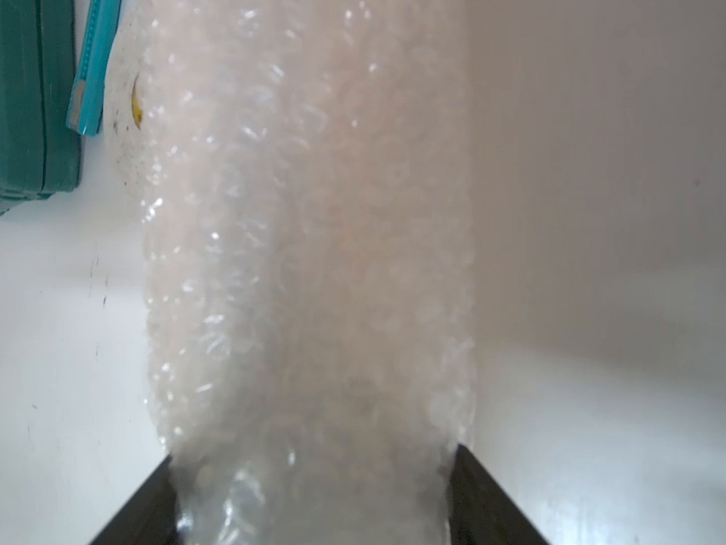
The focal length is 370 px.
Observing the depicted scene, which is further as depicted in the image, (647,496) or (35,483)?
(35,483)

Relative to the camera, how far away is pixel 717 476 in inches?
4.53

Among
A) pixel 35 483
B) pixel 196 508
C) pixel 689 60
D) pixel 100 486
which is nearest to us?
pixel 196 508

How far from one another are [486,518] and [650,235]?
88 mm

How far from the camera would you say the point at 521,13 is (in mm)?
127

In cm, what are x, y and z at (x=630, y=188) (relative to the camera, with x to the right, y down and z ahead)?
(7.6, -2.3, 11.9)

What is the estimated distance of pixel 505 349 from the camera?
0.447 ft

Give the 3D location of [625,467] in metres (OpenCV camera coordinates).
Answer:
(0.075, 0.053, 0.123)

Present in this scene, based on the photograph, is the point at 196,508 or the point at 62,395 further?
the point at 62,395

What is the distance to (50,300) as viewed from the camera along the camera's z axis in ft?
0.976

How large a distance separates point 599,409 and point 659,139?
7.5 centimetres

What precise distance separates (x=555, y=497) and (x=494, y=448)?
2.0 cm

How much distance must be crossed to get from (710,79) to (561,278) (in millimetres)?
60

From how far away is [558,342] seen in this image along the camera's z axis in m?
0.129

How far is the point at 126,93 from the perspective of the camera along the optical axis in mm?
216

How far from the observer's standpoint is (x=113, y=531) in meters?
0.064

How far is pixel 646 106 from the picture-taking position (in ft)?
0.382

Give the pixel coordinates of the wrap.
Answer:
(307, 220)
